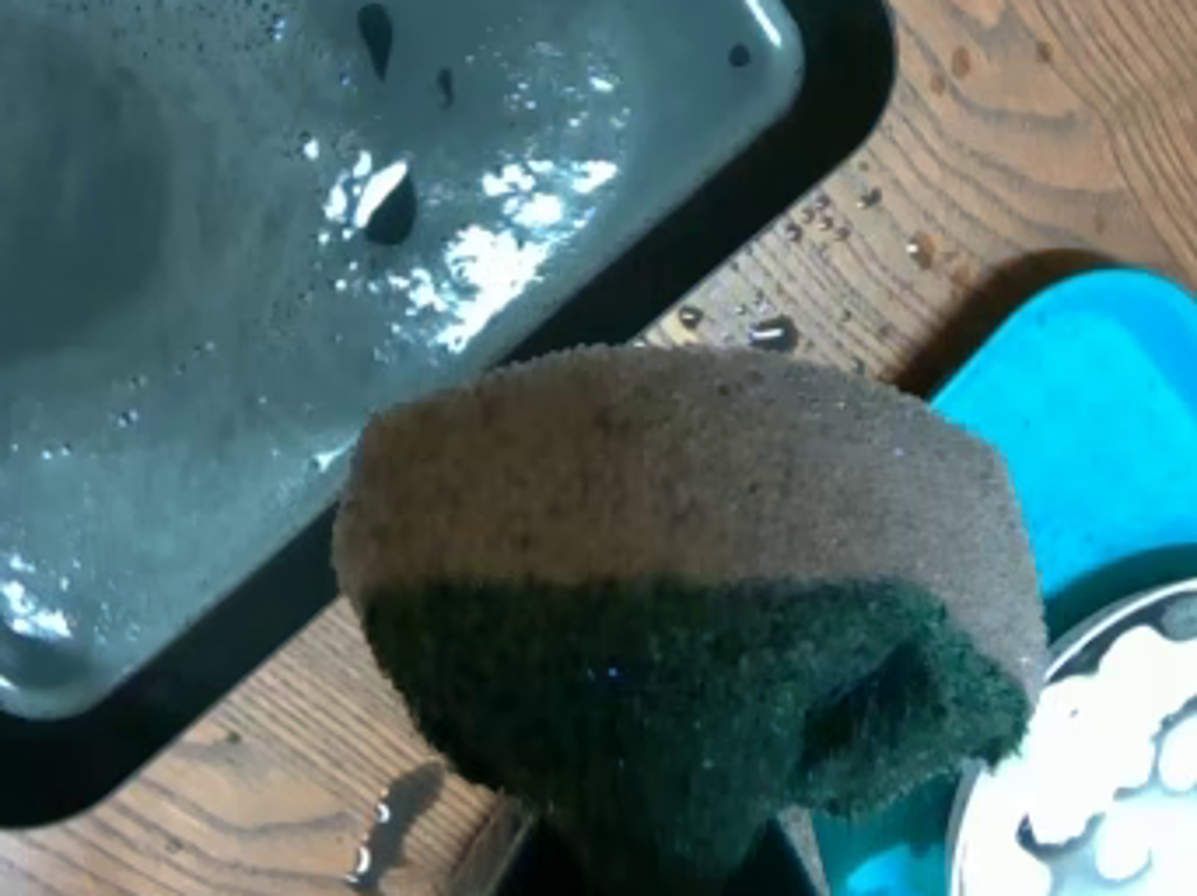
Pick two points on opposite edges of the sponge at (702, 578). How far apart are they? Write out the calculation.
Real span ≈ 4.3 cm
Opposite edges: (434, 740), (953, 427)
Apparent span = √((953 − 434)² + (740 − 427)²) = 606 px
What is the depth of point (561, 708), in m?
0.070
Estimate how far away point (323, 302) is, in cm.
26.6
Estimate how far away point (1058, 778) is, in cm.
37.0
